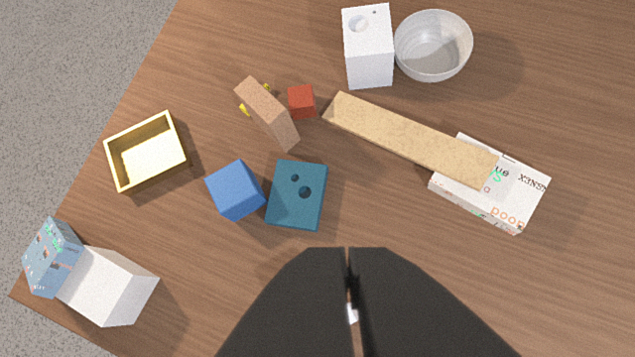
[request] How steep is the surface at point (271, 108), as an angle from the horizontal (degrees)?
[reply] 0
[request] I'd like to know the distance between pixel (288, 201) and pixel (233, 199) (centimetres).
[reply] 6
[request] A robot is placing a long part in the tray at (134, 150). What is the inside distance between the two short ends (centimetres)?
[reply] 8
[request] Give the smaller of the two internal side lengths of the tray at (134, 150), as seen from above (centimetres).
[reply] 7
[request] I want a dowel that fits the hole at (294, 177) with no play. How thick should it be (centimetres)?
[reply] 1
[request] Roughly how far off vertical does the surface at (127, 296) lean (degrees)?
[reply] 1
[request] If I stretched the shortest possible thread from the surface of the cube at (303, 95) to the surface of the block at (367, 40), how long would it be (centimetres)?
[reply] 4
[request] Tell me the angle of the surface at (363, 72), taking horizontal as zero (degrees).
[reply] 90
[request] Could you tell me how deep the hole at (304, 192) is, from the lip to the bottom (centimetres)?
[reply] 1
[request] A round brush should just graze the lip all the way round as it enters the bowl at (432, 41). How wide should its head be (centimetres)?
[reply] 9
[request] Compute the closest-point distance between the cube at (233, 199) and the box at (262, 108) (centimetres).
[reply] 4
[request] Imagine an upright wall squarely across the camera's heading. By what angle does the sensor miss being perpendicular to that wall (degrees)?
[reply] 19
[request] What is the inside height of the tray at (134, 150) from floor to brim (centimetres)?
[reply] 2
